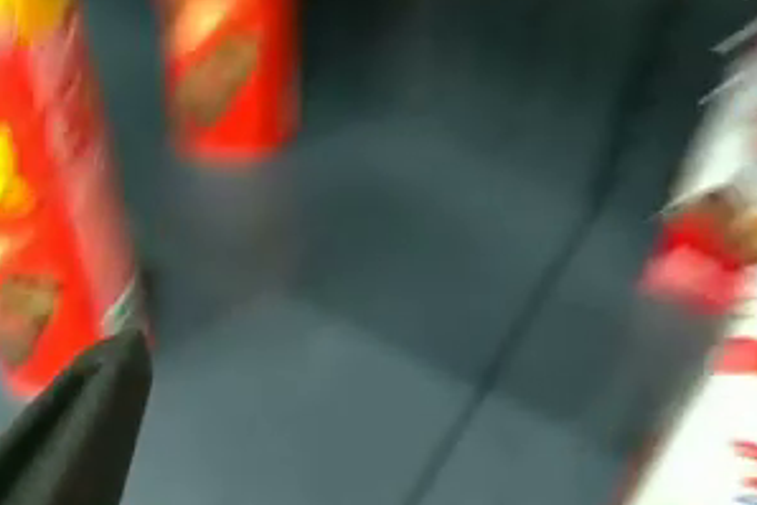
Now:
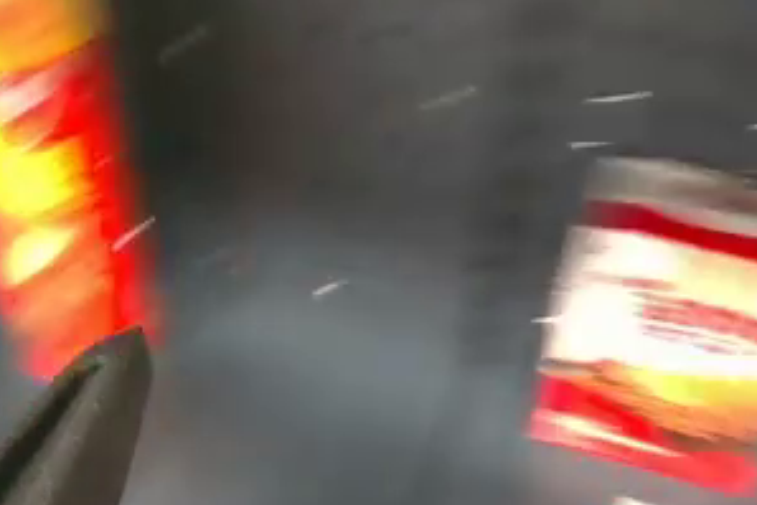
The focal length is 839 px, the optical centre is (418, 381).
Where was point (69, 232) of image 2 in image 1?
out of view
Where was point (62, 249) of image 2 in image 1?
[219, 9]
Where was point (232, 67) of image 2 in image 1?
out of view
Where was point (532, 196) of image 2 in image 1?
[689, 21]
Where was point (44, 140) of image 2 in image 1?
out of view
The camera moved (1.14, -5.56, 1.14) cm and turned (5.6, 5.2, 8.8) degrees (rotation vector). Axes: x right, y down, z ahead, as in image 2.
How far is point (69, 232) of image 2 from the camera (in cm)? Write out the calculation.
Match in image 1: out of view, so can't triangulate
Estimated depth ≈ 36.8 cm
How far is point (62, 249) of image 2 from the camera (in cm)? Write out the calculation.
Match in image 1: (219, 9)
Lens distortion: small
Without the rotation = (219, 9) rotated by (-5.6, -5.2, -8.8) degrees = (97, 134)
Shift in y = 134 - 249 = -115 px
Pixels from centre = 134 - 381 = -247 px
Depth = (focal length × move down - pixels from centre × move ahead) / shift = (839 × (-5.56) - (-247) × 1.14) / (-115) = (-4664.84 - (-281.58)) / (-115) = -4383.26 / (-115) = 38.1 cm
